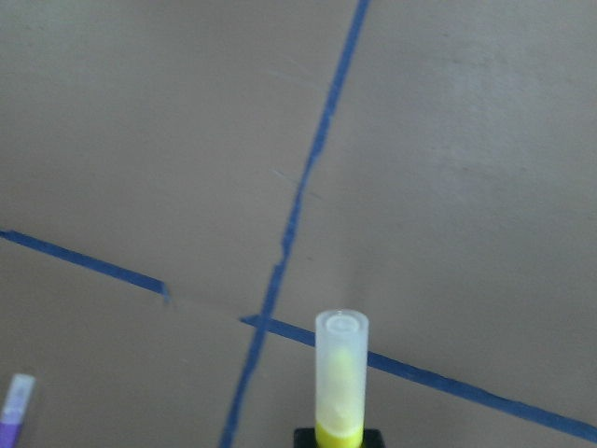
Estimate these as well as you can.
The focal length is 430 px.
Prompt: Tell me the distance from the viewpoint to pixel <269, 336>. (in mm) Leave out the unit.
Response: 331

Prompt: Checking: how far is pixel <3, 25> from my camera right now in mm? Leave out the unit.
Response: 458

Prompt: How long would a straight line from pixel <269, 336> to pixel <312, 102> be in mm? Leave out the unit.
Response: 197

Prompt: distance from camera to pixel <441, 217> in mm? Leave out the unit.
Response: 326

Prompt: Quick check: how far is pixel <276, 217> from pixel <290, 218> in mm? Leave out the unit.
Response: 12

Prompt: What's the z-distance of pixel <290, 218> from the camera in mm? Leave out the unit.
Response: 348

